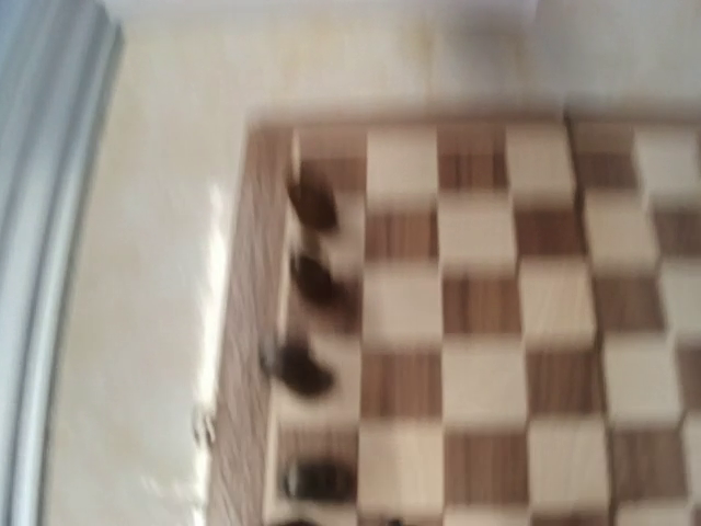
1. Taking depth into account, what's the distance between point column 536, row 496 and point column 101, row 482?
177 mm
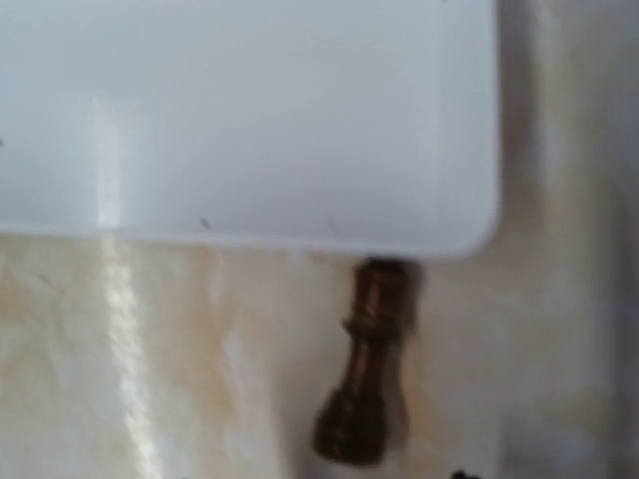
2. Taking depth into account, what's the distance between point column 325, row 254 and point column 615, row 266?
74 mm
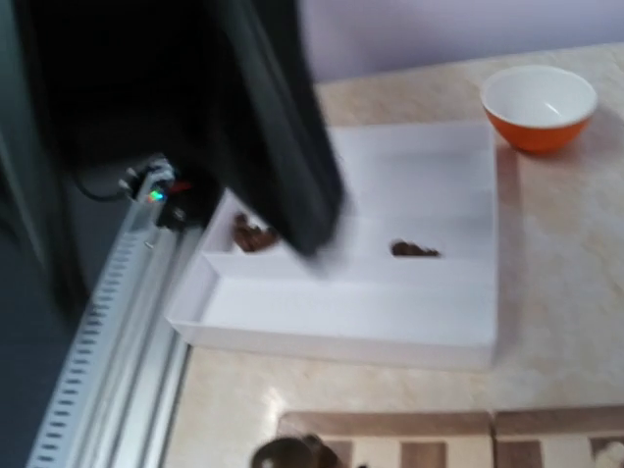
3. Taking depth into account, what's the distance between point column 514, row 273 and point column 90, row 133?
361 mm
